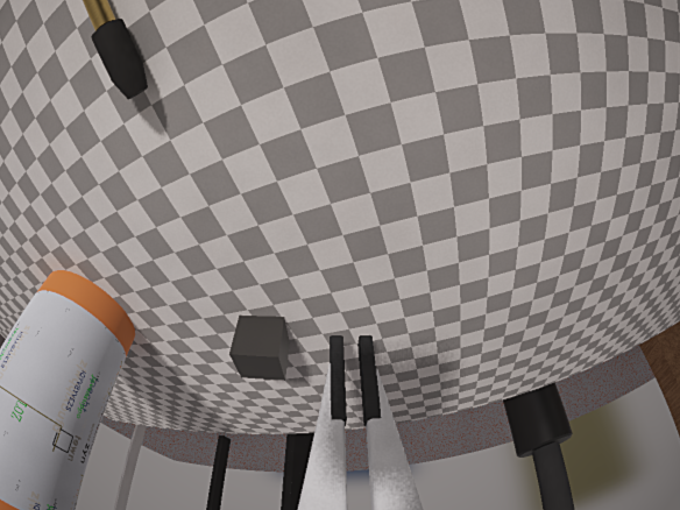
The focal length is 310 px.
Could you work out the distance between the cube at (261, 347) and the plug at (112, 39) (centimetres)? 11.5 centimetres.
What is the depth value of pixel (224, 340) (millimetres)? 140 millimetres.
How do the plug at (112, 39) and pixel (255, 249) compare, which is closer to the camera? The plug at (112, 39).
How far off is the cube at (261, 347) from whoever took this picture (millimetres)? 115 millimetres.
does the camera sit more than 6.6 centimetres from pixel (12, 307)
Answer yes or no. Yes.
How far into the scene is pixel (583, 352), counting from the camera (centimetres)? 16.6 centimetres.
